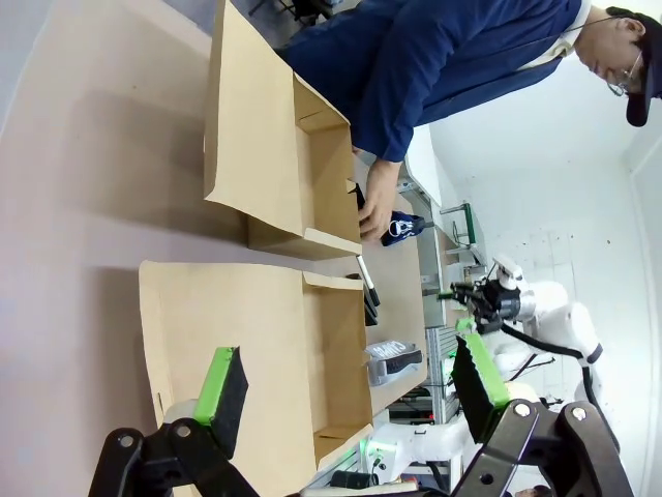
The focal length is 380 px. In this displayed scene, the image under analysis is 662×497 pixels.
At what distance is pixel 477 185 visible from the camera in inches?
139.38

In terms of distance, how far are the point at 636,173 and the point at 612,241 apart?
2.354 feet

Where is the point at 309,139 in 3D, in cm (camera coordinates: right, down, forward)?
(-3.9, -21.1, 66.9)

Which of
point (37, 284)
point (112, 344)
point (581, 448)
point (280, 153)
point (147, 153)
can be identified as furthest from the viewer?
point (280, 153)

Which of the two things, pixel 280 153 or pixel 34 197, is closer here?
pixel 34 197

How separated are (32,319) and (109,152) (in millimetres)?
173

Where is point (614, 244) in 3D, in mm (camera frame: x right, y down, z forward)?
(2671, -86, 2816)

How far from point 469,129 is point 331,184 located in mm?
2585

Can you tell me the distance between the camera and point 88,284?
11.07 inches

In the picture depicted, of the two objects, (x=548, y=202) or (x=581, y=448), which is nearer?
(x=581, y=448)

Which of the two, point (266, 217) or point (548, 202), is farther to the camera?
point (548, 202)

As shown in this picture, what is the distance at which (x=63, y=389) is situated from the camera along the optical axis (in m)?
0.24

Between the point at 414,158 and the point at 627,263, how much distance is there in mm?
2760

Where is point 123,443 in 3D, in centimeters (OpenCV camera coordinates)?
(-5.6, 5.1, 8.1)

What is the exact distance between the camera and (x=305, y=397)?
0.40 m

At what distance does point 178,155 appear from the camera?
393 millimetres

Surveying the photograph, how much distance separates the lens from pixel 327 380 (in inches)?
23.68

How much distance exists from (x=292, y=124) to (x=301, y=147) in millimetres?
186

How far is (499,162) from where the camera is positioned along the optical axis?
315.2 centimetres

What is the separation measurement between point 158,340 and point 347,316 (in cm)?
38.1

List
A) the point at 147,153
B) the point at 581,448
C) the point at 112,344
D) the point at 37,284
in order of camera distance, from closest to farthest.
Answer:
the point at 581,448 → the point at 37,284 → the point at 112,344 → the point at 147,153

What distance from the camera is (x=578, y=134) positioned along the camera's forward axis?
2.61 meters

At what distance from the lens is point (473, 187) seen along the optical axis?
11.668 ft
